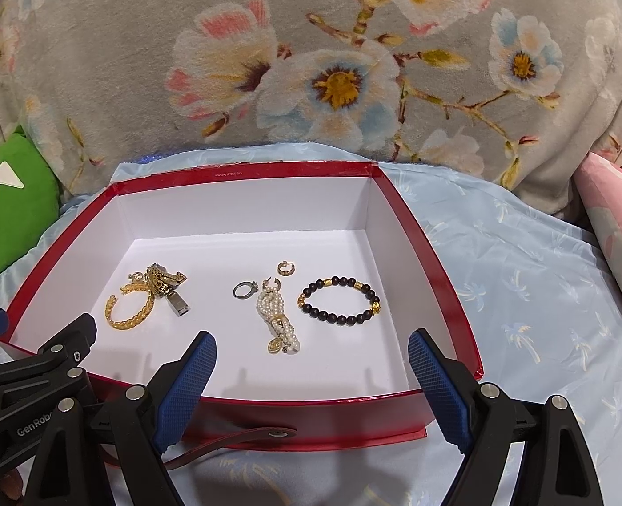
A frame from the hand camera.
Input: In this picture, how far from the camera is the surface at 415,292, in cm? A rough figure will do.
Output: ~19 centimeters
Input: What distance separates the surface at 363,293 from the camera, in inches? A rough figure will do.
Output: ~10 inches
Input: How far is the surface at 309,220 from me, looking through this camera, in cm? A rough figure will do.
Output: ~33 centimeters
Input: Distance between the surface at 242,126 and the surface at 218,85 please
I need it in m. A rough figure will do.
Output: ~0.08 meters
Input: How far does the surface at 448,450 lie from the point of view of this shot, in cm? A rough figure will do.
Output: ~14 centimeters
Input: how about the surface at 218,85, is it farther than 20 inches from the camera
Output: No
